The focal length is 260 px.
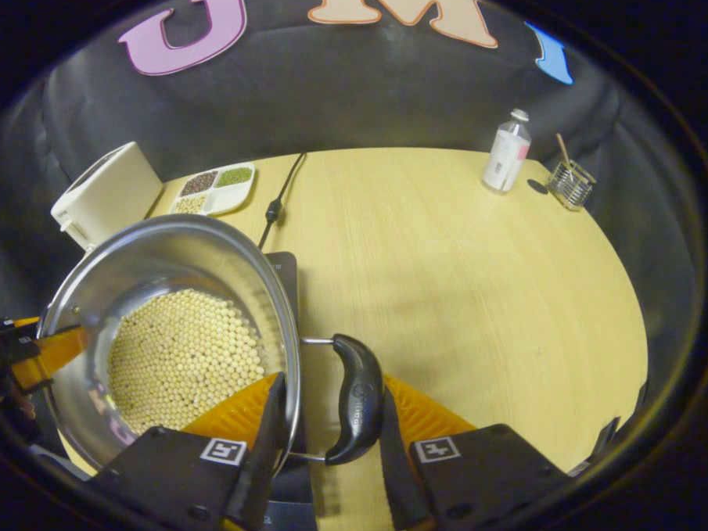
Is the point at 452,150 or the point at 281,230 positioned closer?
the point at 281,230

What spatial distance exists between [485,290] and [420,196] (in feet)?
0.59

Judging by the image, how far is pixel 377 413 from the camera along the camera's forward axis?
0.10 meters

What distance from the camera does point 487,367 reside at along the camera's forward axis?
0.19 m

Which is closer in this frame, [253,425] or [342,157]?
[253,425]

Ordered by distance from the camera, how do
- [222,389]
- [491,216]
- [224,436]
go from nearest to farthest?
[224,436] → [222,389] → [491,216]

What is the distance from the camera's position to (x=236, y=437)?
63 millimetres

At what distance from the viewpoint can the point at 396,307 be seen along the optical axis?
231 mm

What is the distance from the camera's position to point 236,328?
17.3 centimetres

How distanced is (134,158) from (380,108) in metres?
0.49

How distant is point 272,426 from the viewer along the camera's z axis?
0.08m

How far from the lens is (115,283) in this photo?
0.495 ft

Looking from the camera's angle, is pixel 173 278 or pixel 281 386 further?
pixel 173 278

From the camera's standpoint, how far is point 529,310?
0.731ft

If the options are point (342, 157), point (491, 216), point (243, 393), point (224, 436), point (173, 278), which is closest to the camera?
point (224, 436)

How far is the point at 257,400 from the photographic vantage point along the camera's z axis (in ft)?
0.31

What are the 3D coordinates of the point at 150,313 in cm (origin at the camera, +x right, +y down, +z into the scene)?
(-18.4, 4.8, 16.8)

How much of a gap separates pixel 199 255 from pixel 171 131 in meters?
0.41

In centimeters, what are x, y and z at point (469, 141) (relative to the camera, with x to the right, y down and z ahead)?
(26.7, -31.4, 45.6)

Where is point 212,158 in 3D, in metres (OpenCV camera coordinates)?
(-0.278, -0.253, 0.405)

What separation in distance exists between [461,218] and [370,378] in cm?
27.8

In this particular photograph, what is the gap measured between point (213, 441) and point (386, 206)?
328mm

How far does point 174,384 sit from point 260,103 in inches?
18.74
